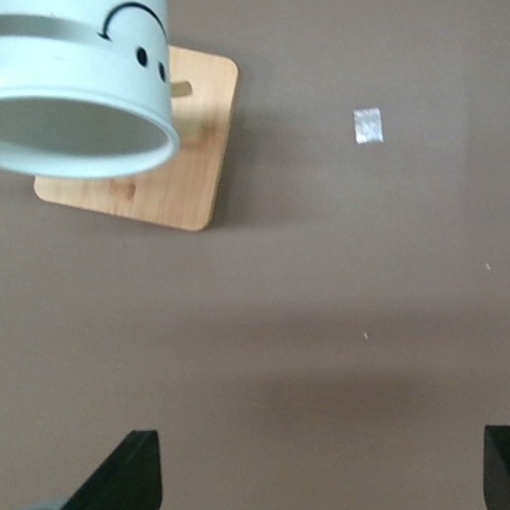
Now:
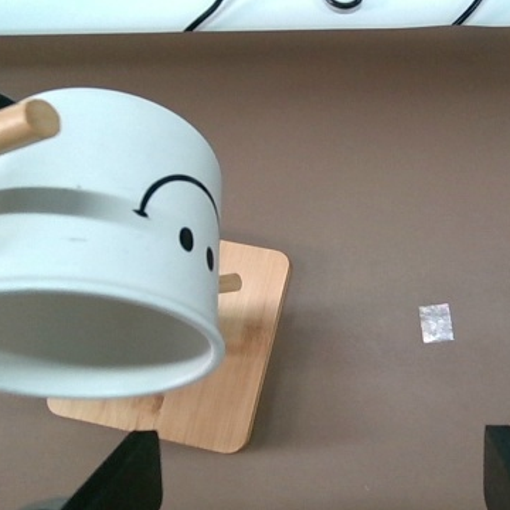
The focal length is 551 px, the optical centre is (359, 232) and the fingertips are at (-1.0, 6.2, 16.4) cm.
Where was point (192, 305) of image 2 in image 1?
[151, 108]
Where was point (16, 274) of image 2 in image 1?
[18, 84]
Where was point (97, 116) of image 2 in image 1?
out of view
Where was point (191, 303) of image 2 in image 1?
[151, 107]
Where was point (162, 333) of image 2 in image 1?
[130, 129]
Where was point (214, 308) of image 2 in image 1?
[169, 110]
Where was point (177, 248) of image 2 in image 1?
[135, 64]
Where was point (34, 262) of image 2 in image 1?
[30, 75]
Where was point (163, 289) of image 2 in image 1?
[128, 96]
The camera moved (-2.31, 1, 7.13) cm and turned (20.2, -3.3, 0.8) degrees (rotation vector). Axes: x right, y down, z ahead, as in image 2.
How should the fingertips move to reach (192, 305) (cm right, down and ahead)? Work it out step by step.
In image 1: (151, 108)
Lens distortion: small
Without the rotation = (151, 108) rotated by (-20.2, 3.3, -0.8) degrees = (189, 308)
Disparity in x = 189 - 192 = -3 px, too small to triangulate
Depth by eye: about 17.6 cm
Right of the camera = (x - centre x) * depth / focal length = (192 - 359) * 17.6 / 551 = -5.3 cm
Down from the camera = (y - centre y) * depth / focal length = (305 - 232) * 17.6 / 551 = 2.3 cm
Offset = (right, down, depth) - fingertips = (-5.3, 2.3, 17.6) - (-1.0, 6.2, 16.4) = (-4.3, -3.9, 1.2) cm
Between the fingers? no
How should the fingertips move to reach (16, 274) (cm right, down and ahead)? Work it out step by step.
In image 1: (18, 84)
Lens distortion: small
Without the rotation = (18, 84) rotated by (-20.2, 3.3, -0.8) degrees = (69, 288)
Disparity in x = 69 - 16 = 53 px
Pixels from centre = 69 - 359 = -290 px
Depth = (focal length * move right - pixels from centre * move ahead) / disparity = (551 * (-2.31) - (-290) * 7.13) / 53 = (-1272.81 - (-2067.7)) / 53 = 794.89 / 53 = 15.0 cm
Right of the camera = (x - centre x) * depth / focal length = (16 - 359) * 15.0 / 551 = -9.3 cm
Down from the camera = (y - centre y) * depth / focal length = (274 - 232) * 15.0 / 551 = 1.1 cm
Offset = (right, down, depth) - fingertips = (-9.3, 1.1, 15.0) - (-1.0, 6.2, 16.4) = (-8.3, -5.1, -1.4) cm
Between the fingers? no
